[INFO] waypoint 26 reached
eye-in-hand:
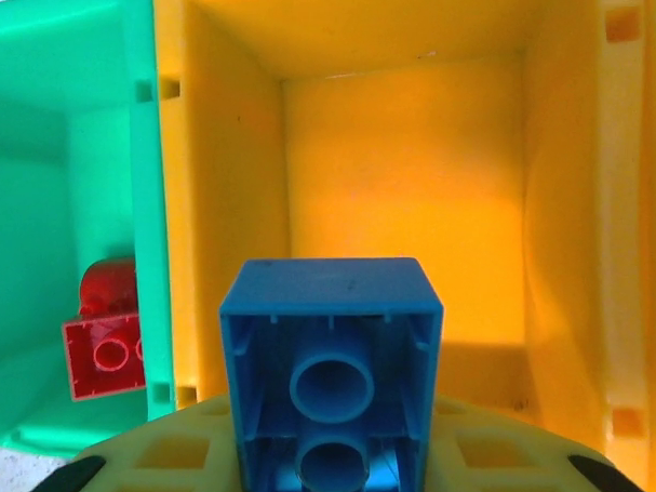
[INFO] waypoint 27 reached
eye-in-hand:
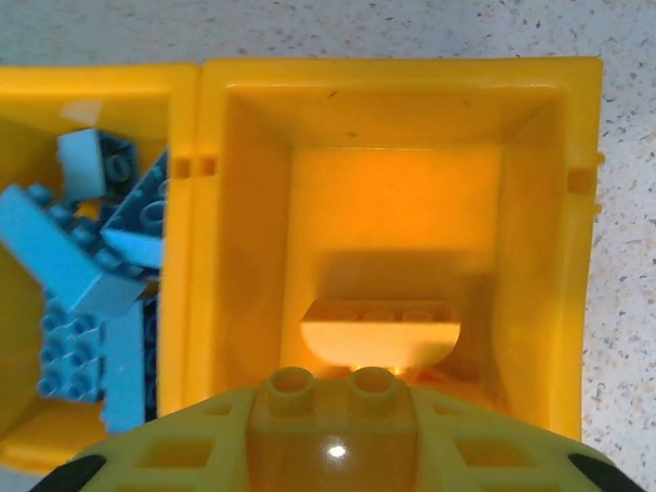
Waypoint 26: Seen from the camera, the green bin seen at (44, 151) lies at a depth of 0.207 m.
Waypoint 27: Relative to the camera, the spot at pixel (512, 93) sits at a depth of 0.125 m.
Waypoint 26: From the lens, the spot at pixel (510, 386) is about 0.170 m away.
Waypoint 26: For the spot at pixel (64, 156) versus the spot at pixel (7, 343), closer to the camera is the spot at pixel (7, 343).
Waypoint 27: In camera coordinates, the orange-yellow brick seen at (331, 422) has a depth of 0.074 m.
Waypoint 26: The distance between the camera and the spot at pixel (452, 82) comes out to 0.169 m.
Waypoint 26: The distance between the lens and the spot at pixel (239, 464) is 0.065 m.
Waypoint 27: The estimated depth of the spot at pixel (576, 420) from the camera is 0.119 m.
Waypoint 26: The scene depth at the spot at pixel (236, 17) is 0.131 m.
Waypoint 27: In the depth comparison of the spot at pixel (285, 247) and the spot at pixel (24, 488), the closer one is the spot at pixel (285, 247).
